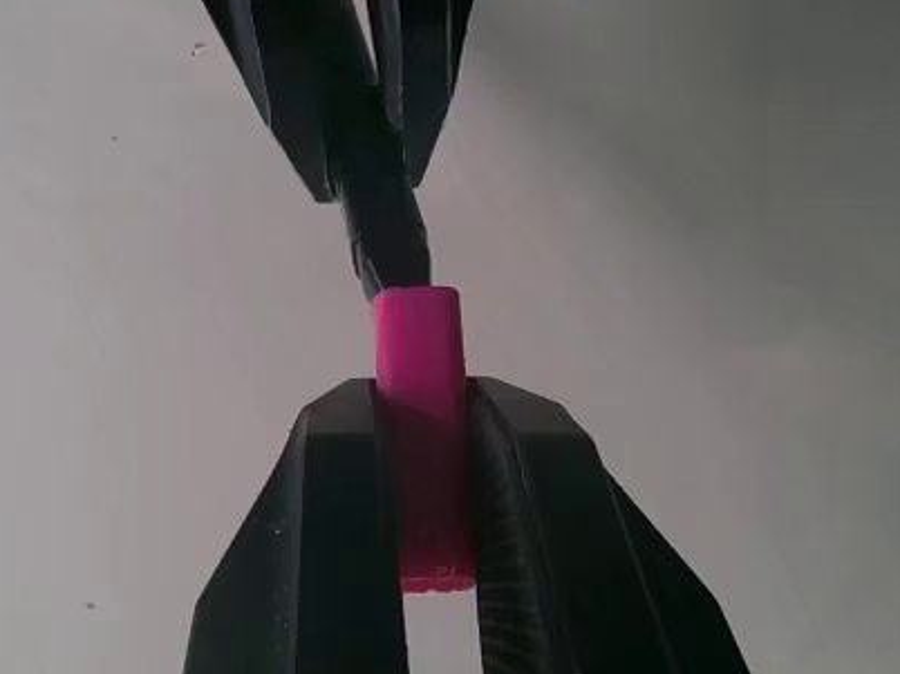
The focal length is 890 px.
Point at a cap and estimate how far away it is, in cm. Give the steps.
Location: (419, 357)
Edge pixels: (414, 288), (437, 591)
Apparent size = √((437 − 414)² + (591 − 288)²) = 304 px
Actual size ≈ 3.3 cm
Distance = focal length × actual size / apparent size = 890 × 3.3 / 304 = 9.7 cm
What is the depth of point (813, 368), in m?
0.152
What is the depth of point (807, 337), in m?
0.153
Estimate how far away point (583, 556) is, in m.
0.067
